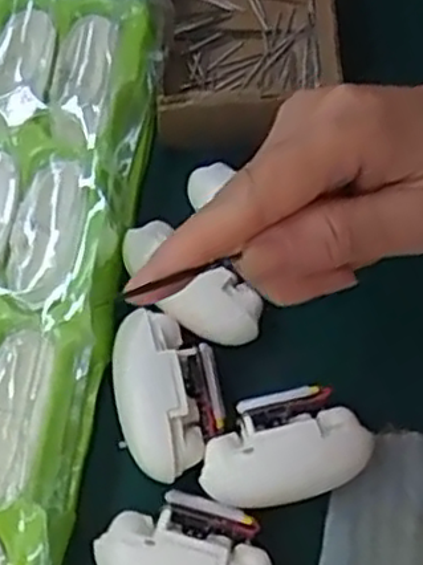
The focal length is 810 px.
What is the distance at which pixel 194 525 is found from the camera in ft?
1.003

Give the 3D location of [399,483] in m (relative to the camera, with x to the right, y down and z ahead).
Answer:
(0.074, 0.079, 0.330)

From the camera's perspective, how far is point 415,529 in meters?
0.325

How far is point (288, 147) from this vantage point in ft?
0.748

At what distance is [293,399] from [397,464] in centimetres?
5.0

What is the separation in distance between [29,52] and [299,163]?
185mm

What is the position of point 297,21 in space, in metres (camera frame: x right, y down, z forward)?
(0.042, -0.128, 0.393)

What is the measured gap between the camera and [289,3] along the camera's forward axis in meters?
0.397

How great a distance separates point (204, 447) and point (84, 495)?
1.92 inches

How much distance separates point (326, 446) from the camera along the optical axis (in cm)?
30.9

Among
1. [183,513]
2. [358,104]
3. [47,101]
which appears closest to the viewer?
[358,104]

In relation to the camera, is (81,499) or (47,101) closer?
(81,499)

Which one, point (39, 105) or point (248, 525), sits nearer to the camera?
point (248, 525)

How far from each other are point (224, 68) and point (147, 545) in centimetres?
21.8

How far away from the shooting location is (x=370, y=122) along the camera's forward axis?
23.1 centimetres

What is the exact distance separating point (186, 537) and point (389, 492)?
8.5 cm

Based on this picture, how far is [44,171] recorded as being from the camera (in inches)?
13.40

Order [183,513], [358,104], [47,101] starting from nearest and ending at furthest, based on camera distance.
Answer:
1. [358,104]
2. [183,513]
3. [47,101]

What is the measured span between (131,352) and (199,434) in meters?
0.041

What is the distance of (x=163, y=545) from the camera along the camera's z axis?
296 millimetres

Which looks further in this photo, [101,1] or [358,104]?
[101,1]

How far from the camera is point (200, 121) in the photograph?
1.214 ft

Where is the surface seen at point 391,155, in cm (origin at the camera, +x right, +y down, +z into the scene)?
(5.2, -3.7, 23.4)
